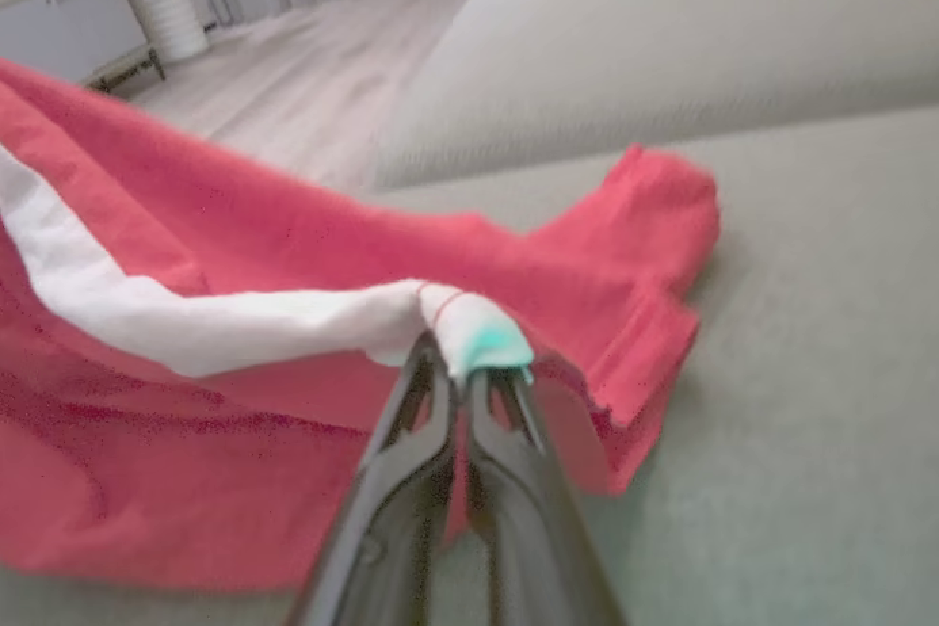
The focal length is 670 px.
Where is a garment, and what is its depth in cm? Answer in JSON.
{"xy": [136, 305], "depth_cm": 14.7}
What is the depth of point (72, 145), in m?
0.184
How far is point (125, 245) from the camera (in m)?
0.164
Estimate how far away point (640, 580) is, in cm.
15.6
